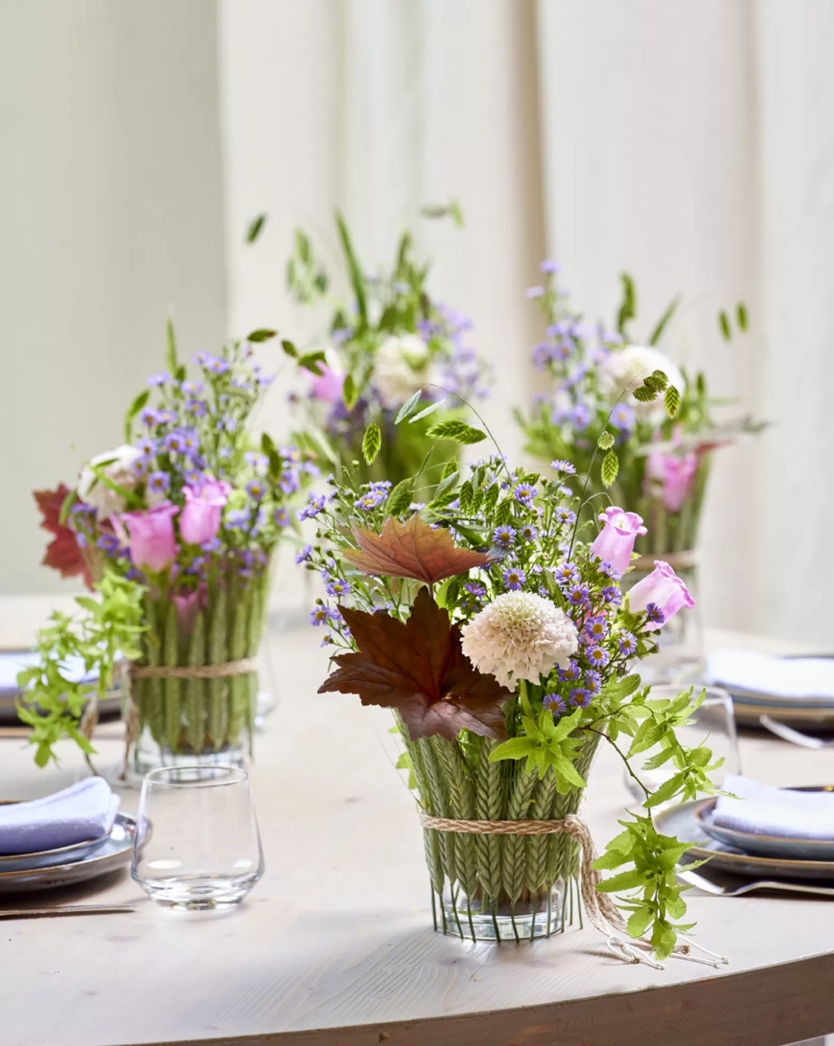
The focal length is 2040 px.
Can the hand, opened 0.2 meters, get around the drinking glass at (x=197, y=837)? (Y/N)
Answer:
Y.
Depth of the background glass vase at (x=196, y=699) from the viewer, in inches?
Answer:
Approx. 64.1 inches.
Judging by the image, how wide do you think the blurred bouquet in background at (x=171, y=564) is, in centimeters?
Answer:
Approx. 18.2 centimeters.
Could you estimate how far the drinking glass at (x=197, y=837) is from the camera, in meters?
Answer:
Approx. 1.318 meters.
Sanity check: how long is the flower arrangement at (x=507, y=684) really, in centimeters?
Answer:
Approx. 35.4 centimeters.
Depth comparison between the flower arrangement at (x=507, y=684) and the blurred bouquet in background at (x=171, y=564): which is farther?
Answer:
The blurred bouquet in background.
